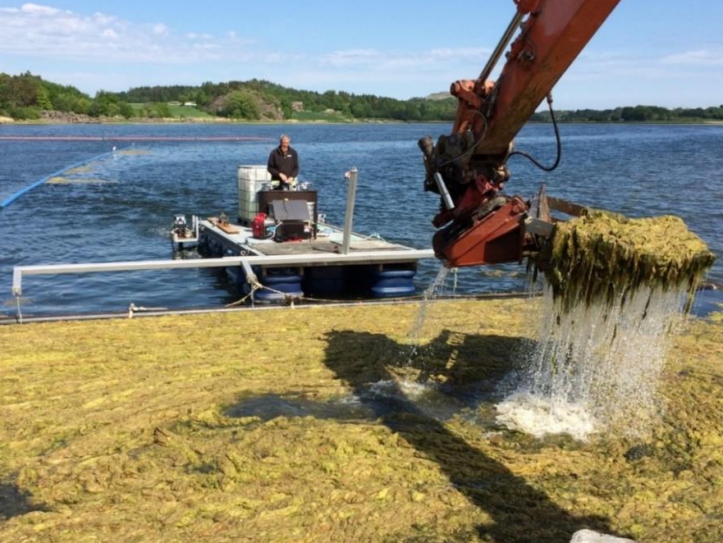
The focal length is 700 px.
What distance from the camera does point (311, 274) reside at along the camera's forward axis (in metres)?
13.3

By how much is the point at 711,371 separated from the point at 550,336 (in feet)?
8.12

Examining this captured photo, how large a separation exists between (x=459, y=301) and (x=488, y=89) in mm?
5234

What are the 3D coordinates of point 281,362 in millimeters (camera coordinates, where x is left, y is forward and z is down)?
(953, 8141, 1083)

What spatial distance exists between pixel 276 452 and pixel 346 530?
125 centimetres

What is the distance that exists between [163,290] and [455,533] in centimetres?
1227

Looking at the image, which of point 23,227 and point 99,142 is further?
point 99,142

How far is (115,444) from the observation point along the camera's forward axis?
5.85 metres

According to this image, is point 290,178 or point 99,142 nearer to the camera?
point 290,178

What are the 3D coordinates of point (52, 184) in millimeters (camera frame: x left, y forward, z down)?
(15416, 34018, -4363)

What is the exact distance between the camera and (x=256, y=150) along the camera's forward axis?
209ft

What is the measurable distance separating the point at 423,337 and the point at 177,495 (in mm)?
4851

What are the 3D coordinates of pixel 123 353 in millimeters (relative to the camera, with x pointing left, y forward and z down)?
(2920, 8336, 1000)

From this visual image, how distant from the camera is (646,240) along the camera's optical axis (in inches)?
242

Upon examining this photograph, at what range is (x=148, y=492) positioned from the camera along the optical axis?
16.6 ft

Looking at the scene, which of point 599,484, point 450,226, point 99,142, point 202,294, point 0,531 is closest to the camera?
point 0,531

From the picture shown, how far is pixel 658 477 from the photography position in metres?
5.72

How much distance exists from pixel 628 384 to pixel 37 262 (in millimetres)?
15074

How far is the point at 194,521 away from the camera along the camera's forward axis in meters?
4.71

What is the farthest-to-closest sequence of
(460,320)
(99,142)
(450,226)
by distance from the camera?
(99,142)
(460,320)
(450,226)

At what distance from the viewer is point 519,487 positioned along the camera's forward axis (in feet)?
17.8

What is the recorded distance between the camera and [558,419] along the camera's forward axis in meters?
6.89

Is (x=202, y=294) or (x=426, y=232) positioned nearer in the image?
(x=202, y=294)
